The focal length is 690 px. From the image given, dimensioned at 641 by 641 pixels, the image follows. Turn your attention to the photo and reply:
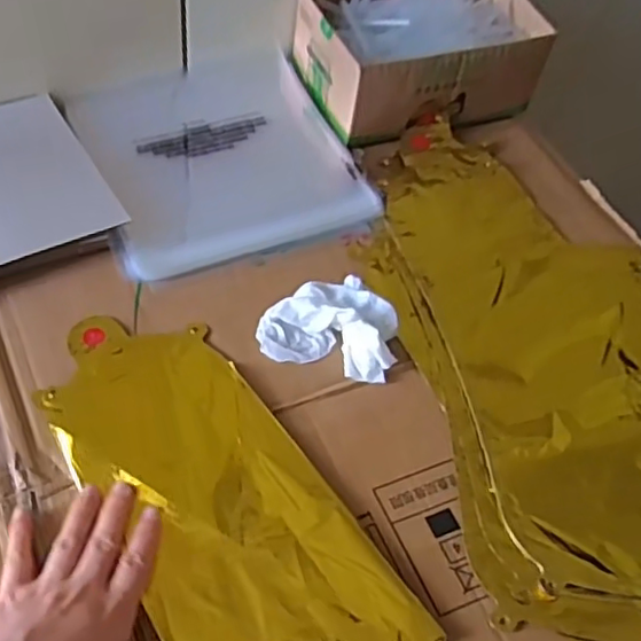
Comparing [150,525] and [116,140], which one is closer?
[150,525]

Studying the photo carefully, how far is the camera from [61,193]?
21.95 inches

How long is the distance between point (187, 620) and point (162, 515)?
6.7cm

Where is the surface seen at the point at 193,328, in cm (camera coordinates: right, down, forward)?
(-9.4, 0.9, 50.2)

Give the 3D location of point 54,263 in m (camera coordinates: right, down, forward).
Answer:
(-0.203, -0.040, 0.524)

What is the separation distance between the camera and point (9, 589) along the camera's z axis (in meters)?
0.348

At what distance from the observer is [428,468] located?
0.460 metres

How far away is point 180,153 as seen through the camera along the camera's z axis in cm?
61.0

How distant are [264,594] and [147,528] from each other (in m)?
0.082

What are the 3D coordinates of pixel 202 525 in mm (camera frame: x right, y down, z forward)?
(-74, 128, 407)

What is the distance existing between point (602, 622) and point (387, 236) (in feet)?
1.061

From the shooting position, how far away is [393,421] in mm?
478

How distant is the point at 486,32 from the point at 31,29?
0.400 meters

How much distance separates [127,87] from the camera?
0.655 m

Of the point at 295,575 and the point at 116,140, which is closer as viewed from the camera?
the point at 295,575

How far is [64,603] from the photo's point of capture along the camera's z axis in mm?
335

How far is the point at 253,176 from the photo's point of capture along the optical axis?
603 mm

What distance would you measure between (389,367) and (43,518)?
253mm

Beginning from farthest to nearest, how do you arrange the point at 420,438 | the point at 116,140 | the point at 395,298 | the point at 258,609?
the point at 116,140
the point at 395,298
the point at 420,438
the point at 258,609

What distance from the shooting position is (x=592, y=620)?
41.2 cm

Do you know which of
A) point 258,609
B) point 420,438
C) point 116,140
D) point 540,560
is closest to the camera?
point 258,609

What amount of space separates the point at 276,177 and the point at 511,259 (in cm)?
20.1
